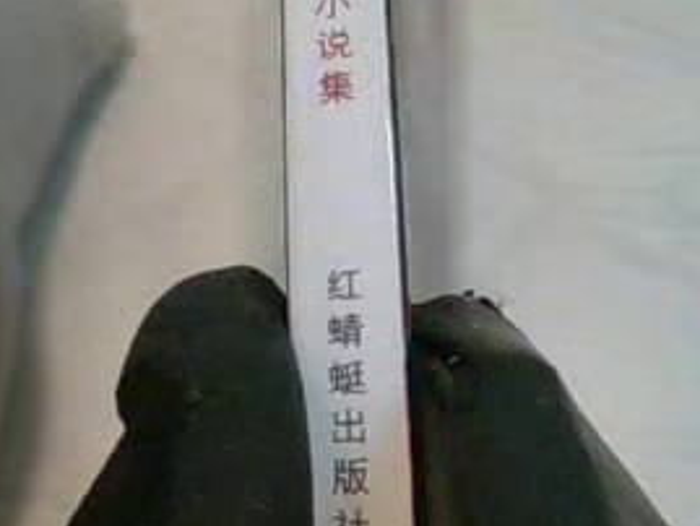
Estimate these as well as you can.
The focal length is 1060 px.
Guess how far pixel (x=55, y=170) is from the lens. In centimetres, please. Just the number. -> 39.4
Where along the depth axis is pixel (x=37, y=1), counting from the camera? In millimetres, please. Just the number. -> 352
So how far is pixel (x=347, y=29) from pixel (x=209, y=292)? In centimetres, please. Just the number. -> 2.6
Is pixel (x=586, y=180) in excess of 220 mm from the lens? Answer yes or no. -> yes
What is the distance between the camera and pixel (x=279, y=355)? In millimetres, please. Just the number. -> 83
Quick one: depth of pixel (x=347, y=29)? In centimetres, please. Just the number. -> 9.3
